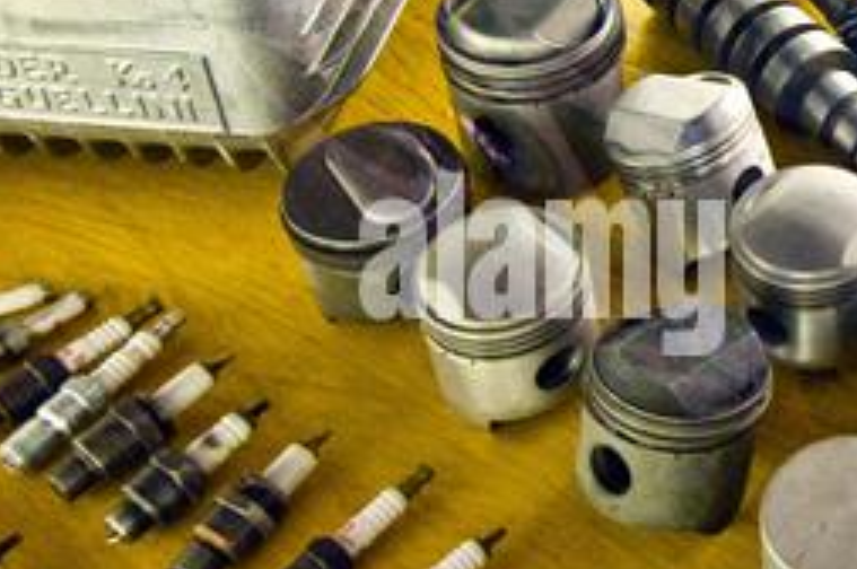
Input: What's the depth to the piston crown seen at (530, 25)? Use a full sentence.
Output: The depth at the piston crown seen at (530, 25) is 89.7 centimetres.
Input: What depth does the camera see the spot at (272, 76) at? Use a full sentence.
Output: From the viewpoint of this photo, the spot at (272, 76) is 89.8 centimetres away.
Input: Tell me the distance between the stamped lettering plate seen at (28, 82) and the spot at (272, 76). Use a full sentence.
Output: A string stretched from the stamped lettering plate seen at (28, 82) to the spot at (272, 76) would measure 9.6 centimetres.
